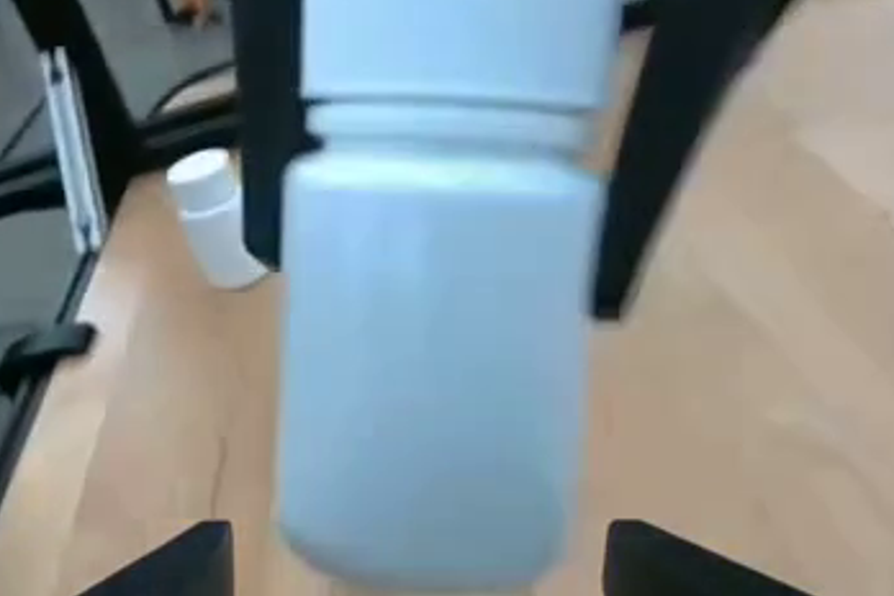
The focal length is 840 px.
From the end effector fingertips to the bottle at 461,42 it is 6.1 cm.
